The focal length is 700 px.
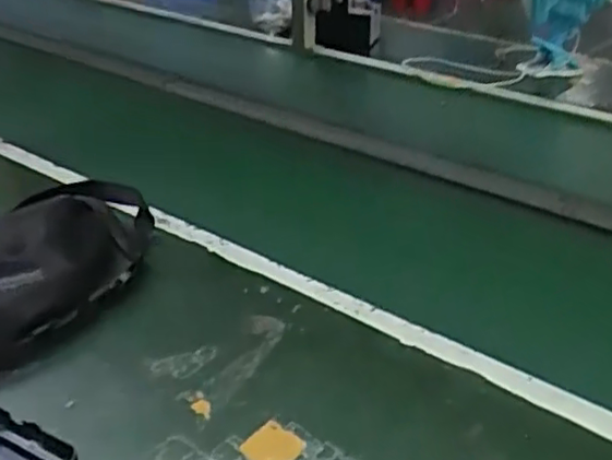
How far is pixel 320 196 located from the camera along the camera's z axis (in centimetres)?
123.0

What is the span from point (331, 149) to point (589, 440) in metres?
0.68

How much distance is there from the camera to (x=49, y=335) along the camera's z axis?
2.261ft

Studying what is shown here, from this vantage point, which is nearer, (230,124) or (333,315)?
(333,315)

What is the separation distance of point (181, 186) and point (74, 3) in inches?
22.73

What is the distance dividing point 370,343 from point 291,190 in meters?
0.59

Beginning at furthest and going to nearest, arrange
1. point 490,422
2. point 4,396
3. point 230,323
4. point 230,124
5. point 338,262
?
point 338,262
point 230,124
point 230,323
point 4,396
point 490,422

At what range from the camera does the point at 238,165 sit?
125.6 cm

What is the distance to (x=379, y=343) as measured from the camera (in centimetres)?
68.6

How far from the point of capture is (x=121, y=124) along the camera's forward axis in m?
1.31

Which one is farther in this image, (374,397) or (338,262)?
(338,262)

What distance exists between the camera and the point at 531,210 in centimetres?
103.2

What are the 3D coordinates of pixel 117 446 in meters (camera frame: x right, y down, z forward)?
(-0.155, 0.180, 0.603)

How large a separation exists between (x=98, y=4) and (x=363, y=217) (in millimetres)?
822

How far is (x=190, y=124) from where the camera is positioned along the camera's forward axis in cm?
126.5

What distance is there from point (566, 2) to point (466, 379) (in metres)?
1.14

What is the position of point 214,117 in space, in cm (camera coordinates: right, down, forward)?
(-15.3, -19.1, 122.9)

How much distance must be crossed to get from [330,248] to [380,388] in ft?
2.33

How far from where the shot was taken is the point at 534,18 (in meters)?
1.51

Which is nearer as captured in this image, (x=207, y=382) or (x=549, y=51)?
(x=207, y=382)

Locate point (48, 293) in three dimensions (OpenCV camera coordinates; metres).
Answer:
(-0.247, 0.062, 0.713)

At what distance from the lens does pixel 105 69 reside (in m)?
1.27

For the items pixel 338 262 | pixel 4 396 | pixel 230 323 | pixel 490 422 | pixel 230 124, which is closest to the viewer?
pixel 490 422
